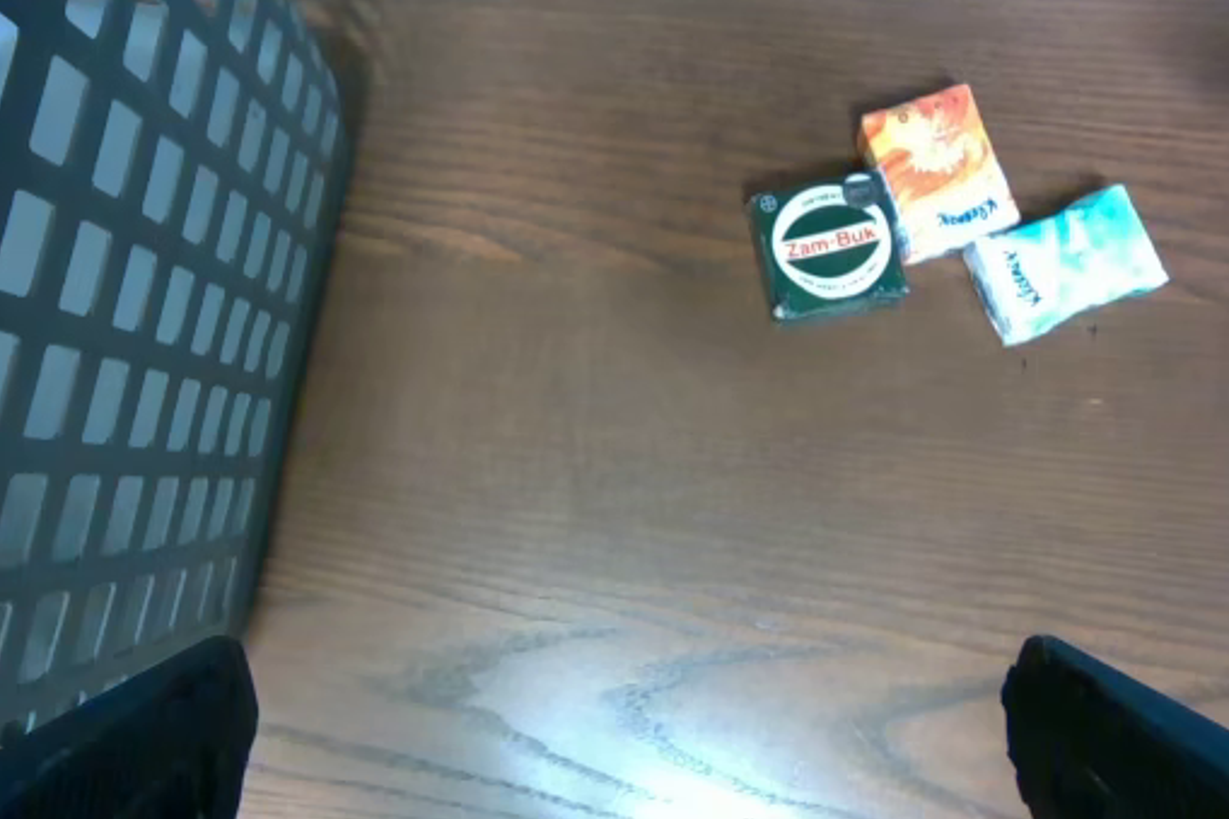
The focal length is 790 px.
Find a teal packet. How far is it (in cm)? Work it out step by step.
Pixel: (1068, 262)
Edges: (983, 298), (1146, 232)
Apparent size = √((1146 − 983)² + (298 − 232)²) = 176 px
Actual size ≈ 7.7 cm
Depth = focal length × actual size / apparent size = 790 × 7.7 / 176 = 34.6 cm
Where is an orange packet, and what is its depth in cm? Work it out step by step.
Pixel: (923, 138)
Edges: (908, 103), (964, 244)
Apparent size = √((964 − 908)² + (244 − 103)²) = 152 px
Actual size ≈ 7.4 cm
Depth = focal length × actual size / apparent size = 790 × 7.4 / 152 = 38.5 cm
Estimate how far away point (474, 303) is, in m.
0.41
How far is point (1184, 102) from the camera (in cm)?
39.3
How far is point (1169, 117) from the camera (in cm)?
39.3
